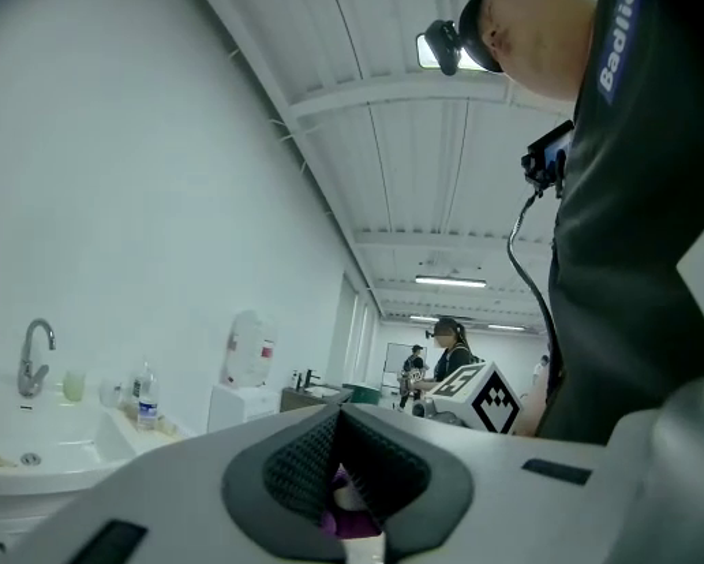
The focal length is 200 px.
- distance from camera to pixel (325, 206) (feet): 8
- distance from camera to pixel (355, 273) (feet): 12
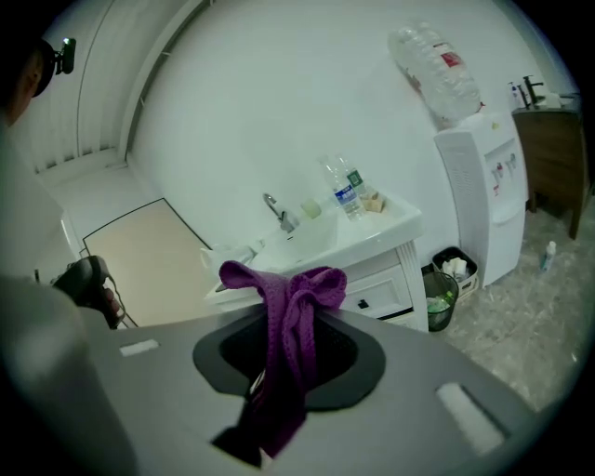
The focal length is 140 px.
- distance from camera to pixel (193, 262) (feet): 3
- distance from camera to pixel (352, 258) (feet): 1
